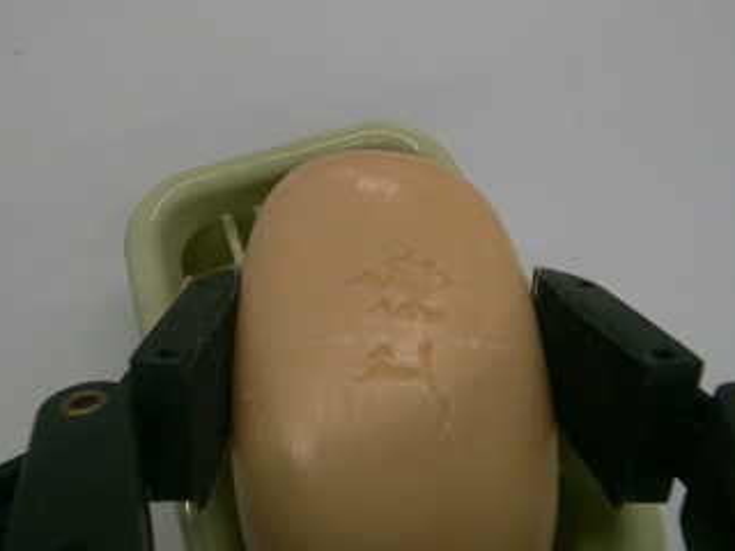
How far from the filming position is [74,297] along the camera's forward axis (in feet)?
0.450

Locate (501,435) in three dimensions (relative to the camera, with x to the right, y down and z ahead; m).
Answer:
(0.020, 0.024, 0.076)

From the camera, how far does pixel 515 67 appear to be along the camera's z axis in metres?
0.190

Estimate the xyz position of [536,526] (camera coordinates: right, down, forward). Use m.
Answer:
(0.025, 0.037, 0.075)

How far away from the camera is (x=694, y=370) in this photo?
0.068 meters

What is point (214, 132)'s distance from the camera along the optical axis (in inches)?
6.58

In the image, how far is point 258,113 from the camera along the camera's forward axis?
0.565 feet

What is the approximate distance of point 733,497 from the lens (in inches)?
2.27

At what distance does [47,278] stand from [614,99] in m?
0.199

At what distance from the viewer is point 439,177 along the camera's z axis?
96mm

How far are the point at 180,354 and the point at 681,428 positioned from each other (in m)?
0.069

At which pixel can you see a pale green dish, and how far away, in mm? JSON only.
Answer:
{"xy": [159, 223], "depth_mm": 113}

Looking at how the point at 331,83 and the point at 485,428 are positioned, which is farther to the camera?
the point at 331,83

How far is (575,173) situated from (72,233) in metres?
0.161

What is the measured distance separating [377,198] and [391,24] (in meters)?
0.137

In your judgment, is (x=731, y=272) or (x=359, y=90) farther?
(x=359, y=90)

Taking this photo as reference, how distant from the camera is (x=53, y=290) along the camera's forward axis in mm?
138

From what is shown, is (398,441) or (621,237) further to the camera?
(621,237)
